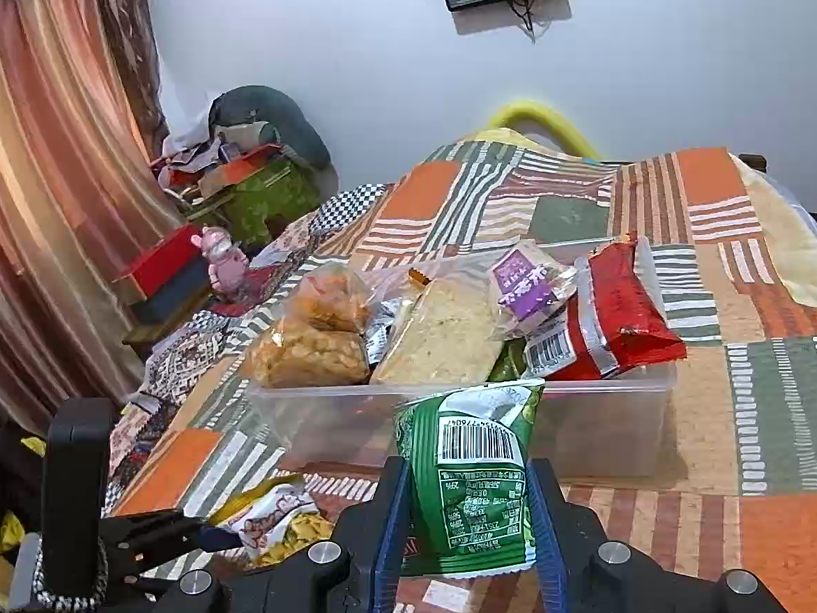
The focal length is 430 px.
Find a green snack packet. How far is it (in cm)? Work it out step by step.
Pixel: (477, 478)
Edges: (467, 388), (476, 577)
Size in the image = sqrt((476 - 467)^2 + (577 - 388)^2) = 189 px
Physical size: about 5.4 cm
Depth = focal length * physical size / size in the image = 430 * 5.4 / 189 = 12.3 cm
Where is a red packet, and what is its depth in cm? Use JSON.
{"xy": [616, 317], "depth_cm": 18.6}
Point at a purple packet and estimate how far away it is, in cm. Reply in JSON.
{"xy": [525, 286], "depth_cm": 20.9}
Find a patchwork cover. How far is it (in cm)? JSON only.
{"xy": [790, 394], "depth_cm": 21.0}
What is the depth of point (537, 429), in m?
0.207
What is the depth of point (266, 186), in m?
1.495
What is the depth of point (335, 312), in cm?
28.3
